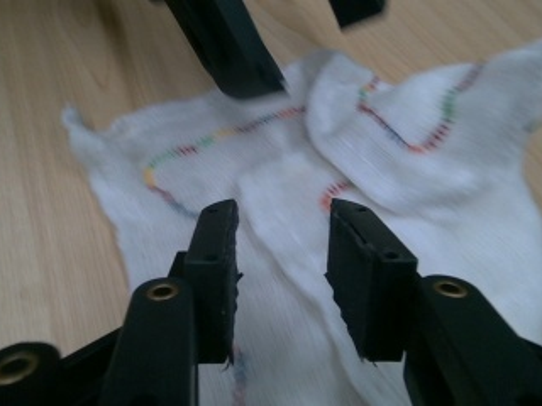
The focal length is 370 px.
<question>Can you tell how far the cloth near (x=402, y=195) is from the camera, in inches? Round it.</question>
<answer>6 inches.</answer>
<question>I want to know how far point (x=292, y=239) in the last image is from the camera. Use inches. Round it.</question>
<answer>6 inches.</answer>
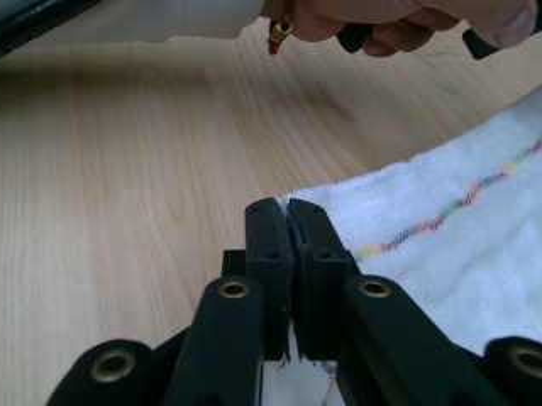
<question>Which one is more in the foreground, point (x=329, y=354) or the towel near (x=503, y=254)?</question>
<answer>Point (x=329, y=354).</answer>
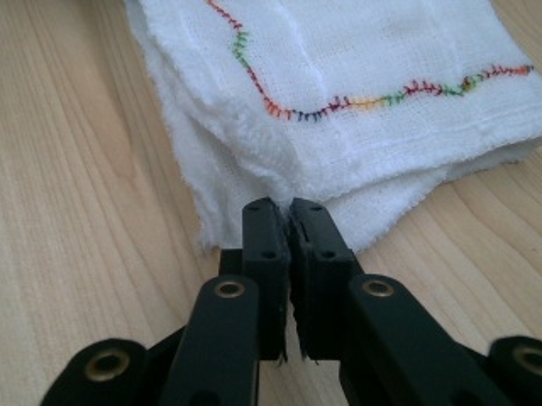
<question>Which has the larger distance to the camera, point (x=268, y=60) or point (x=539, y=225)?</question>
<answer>Point (x=539, y=225).</answer>
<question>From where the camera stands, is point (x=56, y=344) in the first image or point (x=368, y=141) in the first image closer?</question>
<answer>Point (x=56, y=344) in the first image.</answer>
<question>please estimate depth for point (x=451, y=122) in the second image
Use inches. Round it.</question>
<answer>11 inches.</answer>
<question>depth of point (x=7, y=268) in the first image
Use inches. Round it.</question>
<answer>5 inches.</answer>
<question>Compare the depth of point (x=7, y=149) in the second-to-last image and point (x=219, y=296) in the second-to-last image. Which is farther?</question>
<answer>Point (x=7, y=149) in the second-to-last image.</answer>
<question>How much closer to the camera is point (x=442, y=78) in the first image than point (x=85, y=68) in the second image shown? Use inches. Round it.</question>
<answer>3 inches.</answer>
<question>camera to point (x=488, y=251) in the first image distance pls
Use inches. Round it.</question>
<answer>6 inches.</answer>
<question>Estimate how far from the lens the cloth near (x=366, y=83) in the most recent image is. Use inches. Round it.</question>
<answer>5 inches.</answer>
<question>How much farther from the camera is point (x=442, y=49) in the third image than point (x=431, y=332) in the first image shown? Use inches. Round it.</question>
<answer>3 inches.</answer>
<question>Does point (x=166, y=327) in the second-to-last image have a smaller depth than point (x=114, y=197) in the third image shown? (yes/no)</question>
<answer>No.</answer>
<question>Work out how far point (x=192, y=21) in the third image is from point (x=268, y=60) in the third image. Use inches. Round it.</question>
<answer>1 inch.</answer>
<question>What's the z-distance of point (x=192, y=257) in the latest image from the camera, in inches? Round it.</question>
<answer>4 inches.</answer>
